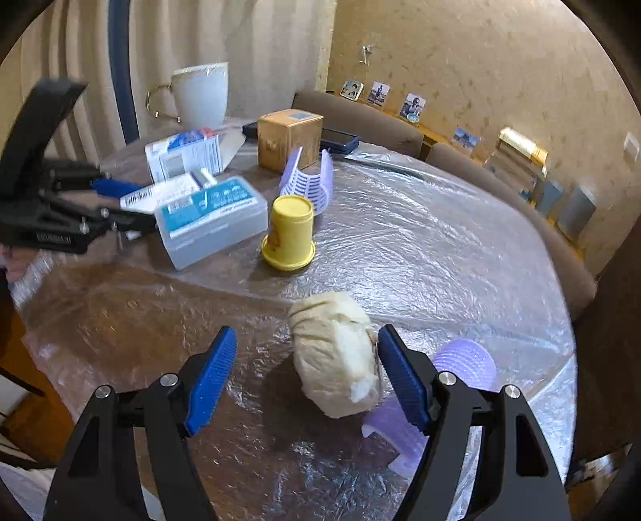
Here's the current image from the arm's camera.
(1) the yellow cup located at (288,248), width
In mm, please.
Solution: 26 mm
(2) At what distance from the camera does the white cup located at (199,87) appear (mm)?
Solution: 252 mm
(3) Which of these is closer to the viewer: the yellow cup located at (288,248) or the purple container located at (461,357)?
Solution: The purple container
